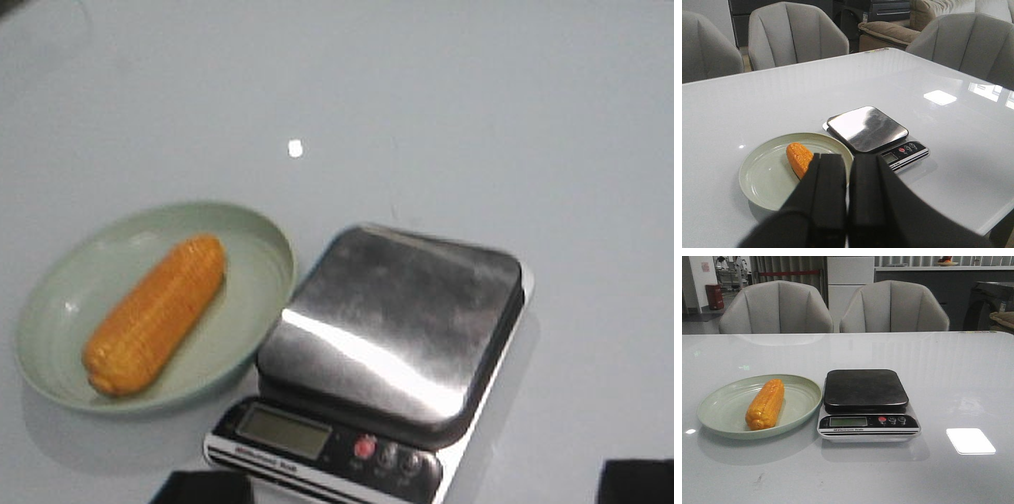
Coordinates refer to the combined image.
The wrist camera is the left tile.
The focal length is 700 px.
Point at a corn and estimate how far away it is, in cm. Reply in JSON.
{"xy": [156, 313], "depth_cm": 45.8}
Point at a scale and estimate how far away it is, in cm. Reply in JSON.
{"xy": [391, 325], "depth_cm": 42.7}
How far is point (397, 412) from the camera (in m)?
0.384
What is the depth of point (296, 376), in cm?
41.1
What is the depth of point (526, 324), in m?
0.465
